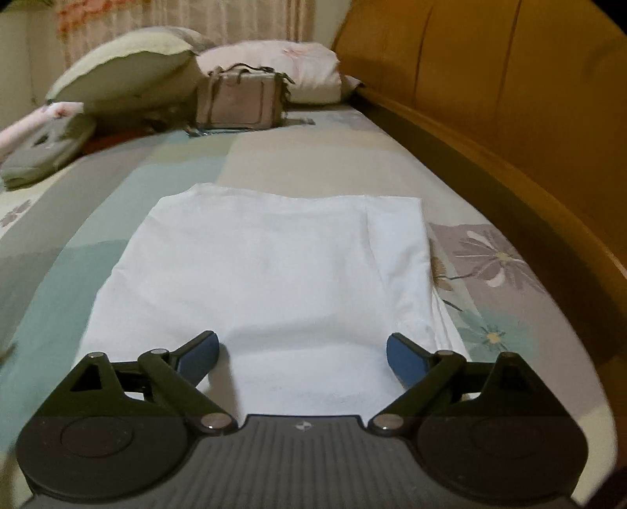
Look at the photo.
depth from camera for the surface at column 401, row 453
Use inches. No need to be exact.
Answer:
Estimated at 2 inches.
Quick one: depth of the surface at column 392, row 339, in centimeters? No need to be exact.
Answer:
12 centimeters or so.
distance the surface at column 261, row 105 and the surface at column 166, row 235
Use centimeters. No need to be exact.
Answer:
Around 46 centimeters, point to point.
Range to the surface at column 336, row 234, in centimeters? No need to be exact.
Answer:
21 centimeters, roughly.
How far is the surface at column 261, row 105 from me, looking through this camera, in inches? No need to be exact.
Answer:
Somewhere near 21 inches.
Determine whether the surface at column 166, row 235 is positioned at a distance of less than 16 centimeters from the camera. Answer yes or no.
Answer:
no
